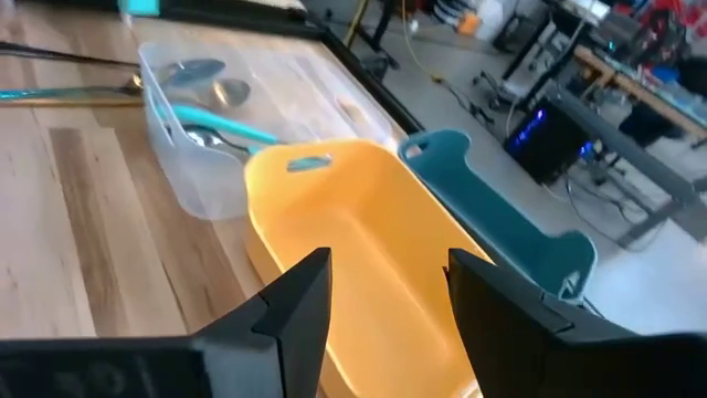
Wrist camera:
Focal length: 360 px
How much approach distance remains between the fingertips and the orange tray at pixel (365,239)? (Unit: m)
Approx. 0.208 m.
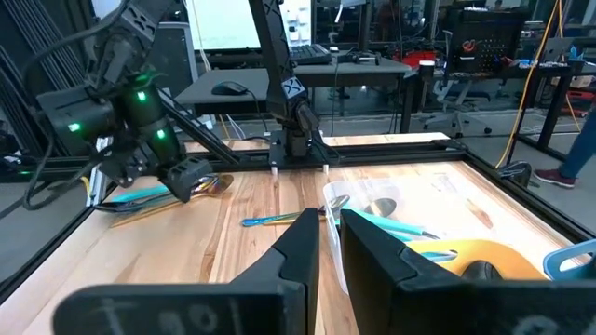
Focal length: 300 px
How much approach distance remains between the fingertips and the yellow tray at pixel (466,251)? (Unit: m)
Approx. 0.162 m.
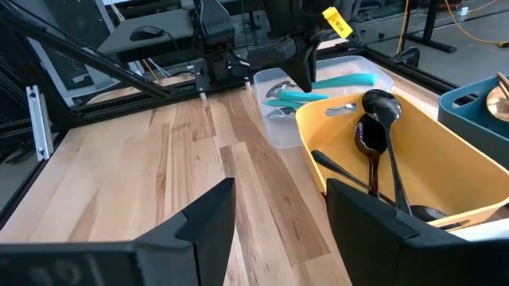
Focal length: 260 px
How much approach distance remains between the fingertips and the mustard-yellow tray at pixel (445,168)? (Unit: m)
Approx. 0.146 m.
